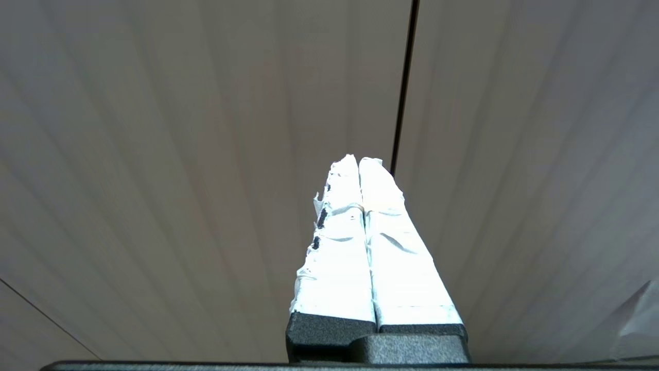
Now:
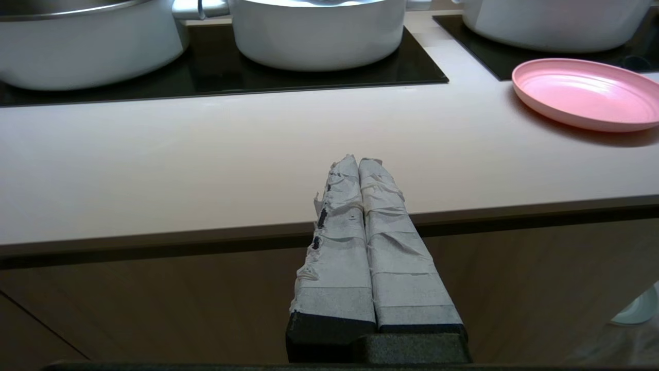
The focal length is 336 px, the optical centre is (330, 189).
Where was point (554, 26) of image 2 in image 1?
out of view
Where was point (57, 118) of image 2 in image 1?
out of view
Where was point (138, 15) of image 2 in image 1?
out of view
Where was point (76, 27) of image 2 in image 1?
out of view
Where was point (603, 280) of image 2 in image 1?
out of view
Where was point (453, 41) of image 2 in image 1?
out of view
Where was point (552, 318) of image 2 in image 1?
out of view
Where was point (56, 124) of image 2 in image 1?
out of view
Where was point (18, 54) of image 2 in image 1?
out of view
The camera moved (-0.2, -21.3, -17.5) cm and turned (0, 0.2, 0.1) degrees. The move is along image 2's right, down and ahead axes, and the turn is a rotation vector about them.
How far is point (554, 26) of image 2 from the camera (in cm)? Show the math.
In image 1: out of view, so can't triangulate
Depth ≈ 57.4 cm
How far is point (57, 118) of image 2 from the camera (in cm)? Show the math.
In image 1: out of view, so can't triangulate
Depth ≈ 46.2 cm
